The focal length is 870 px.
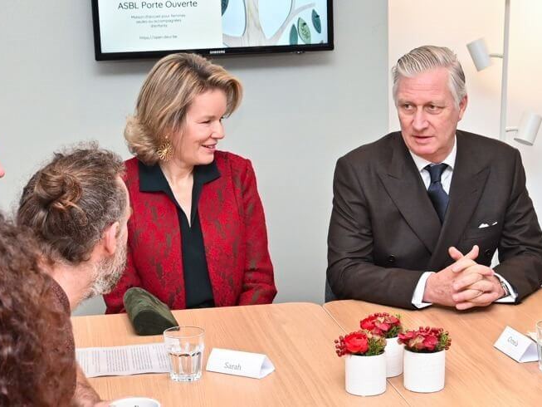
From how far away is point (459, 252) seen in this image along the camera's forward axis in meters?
2.74

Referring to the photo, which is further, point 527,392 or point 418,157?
point 418,157

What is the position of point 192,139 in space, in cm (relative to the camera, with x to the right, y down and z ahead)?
(-28, -23, 310)

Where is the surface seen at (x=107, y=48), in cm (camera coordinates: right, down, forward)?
(-73, -69, 392)

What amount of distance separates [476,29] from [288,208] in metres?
1.44

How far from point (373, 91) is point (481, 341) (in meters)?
2.03

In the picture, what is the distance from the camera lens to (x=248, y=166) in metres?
3.28

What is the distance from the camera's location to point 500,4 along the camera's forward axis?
4.62m

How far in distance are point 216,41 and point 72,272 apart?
2.06m

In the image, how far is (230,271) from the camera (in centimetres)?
314

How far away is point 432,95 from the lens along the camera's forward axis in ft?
9.79

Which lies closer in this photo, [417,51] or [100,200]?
[100,200]

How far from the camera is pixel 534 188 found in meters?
4.86

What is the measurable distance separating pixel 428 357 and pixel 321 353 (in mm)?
371

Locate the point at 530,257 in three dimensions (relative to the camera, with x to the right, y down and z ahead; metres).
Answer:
(0.87, 0.18, 2.93)

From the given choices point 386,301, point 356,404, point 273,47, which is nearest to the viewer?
point 356,404

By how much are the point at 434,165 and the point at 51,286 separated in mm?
2212

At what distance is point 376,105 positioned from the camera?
13.7 feet

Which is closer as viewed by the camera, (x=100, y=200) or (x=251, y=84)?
(x=100, y=200)

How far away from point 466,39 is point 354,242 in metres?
2.07

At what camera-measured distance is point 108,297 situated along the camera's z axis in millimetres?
3002

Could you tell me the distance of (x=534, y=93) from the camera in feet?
15.6

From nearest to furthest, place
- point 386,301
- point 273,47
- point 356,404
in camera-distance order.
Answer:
point 356,404, point 386,301, point 273,47
